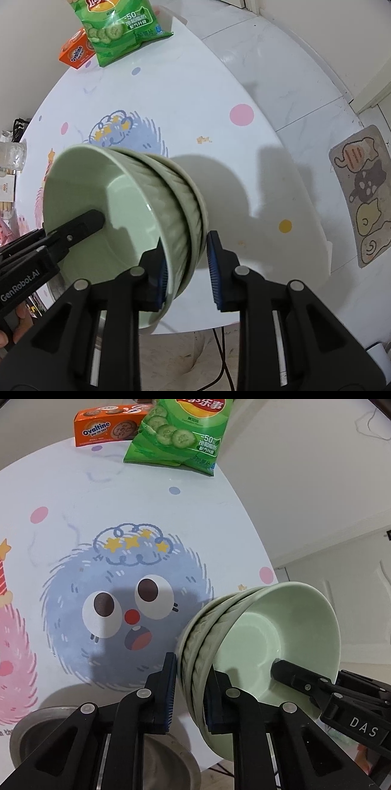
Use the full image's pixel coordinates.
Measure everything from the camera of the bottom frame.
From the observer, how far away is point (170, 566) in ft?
0.627

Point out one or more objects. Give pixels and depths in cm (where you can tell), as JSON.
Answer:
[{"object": "orange Ovaltine box", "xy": [106, 427]}, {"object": "round white table", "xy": [127, 498], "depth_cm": 18.7}, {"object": "green chip bag", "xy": [178, 431]}, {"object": "metal bowl", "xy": [163, 765], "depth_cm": 13.3}]

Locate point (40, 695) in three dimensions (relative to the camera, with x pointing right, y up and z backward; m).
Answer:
(-0.156, -0.097, -0.115)

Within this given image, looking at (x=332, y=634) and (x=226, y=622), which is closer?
(x=226, y=622)

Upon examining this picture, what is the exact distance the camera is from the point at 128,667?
15.7 centimetres

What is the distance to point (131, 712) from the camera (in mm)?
59

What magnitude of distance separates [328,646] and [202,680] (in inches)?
4.23

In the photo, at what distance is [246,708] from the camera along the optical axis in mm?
64

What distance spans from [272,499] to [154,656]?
42.48 inches

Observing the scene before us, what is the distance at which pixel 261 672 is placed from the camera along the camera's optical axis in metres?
0.139

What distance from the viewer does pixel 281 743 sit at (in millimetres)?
48

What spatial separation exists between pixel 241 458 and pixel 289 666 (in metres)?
1.237

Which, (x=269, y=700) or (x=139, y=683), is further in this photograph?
(x=139, y=683)

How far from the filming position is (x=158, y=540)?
191 millimetres

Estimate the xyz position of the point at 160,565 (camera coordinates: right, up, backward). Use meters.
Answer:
(-0.036, 0.030, -0.187)

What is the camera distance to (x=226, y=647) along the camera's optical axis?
0.131 m

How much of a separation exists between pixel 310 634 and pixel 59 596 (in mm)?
226

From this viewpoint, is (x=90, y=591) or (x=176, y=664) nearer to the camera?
(x=176, y=664)
